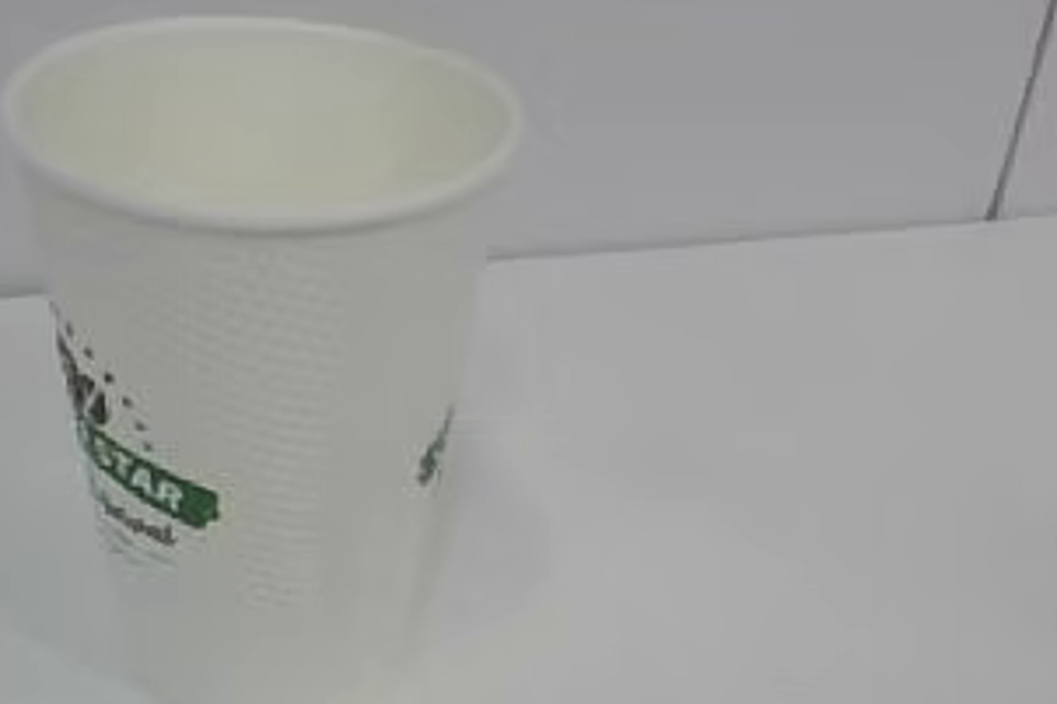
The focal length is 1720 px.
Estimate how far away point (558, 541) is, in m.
0.408
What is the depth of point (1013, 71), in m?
0.567
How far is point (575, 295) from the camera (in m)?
0.515
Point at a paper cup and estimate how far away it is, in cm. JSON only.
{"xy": [267, 366], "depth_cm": 28.0}
